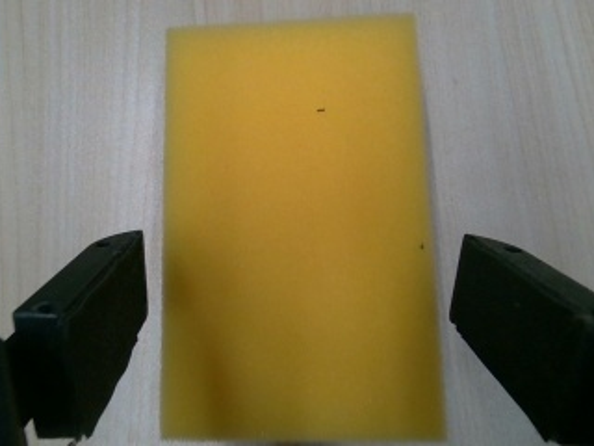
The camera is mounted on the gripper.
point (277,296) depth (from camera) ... 102 millimeters
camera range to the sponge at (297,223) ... 104 millimeters
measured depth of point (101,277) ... 72 millimeters
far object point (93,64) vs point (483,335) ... Point (93,64)
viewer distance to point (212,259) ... 103 millimeters
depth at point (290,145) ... 107 millimeters
